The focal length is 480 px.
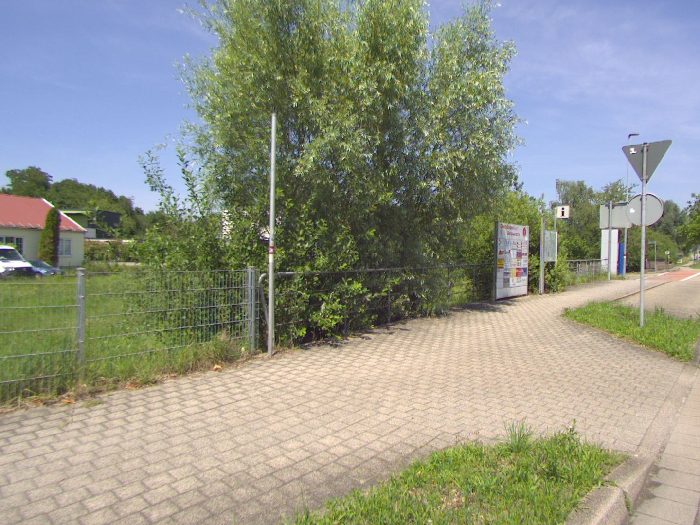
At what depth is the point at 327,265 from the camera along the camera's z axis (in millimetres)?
7530

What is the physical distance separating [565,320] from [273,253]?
6526 millimetres

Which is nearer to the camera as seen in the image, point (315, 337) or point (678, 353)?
point (678, 353)

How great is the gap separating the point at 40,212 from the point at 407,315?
49.8 meters

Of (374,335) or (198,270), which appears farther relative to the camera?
(374,335)

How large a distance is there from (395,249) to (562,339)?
3.45m

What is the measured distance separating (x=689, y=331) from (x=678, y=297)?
930 centimetres

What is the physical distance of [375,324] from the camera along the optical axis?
8935 millimetres

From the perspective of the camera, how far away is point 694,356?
22.6 feet

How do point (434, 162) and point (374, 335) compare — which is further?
point (434, 162)

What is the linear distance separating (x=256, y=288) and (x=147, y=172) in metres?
2.90

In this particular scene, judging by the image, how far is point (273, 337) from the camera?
7.52m

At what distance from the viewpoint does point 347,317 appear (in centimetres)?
790

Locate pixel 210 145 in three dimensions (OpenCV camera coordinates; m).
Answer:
(-2.08, -1.69, 7.30)

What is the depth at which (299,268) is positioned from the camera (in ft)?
23.1

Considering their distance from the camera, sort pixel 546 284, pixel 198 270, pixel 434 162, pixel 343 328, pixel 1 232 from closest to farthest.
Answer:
pixel 198 270 < pixel 343 328 < pixel 434 162 < pixel 546 284 < pixel 1 232

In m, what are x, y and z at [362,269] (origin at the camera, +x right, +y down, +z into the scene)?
(0.22, 0.11, 8.25)

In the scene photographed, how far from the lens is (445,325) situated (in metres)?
8.82

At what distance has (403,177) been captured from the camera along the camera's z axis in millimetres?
9296

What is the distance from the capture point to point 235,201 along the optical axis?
7898 mm

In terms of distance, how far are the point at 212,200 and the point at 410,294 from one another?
14.4ft

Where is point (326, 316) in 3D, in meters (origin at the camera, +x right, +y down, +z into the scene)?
(-0.35, 0.77, 7.23)

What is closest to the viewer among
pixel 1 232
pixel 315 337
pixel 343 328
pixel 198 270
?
pixel 198 270
